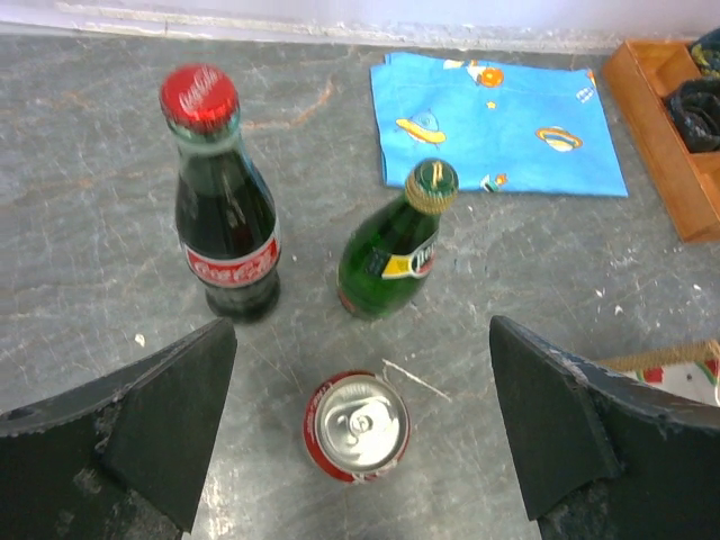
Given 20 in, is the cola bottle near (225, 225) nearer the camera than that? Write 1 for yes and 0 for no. 1
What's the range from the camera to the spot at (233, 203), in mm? around 208 mm
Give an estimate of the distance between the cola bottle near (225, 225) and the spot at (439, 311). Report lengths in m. around 0.243 m
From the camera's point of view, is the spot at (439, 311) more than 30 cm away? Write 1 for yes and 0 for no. 1
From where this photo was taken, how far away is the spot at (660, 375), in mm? around 301 mm
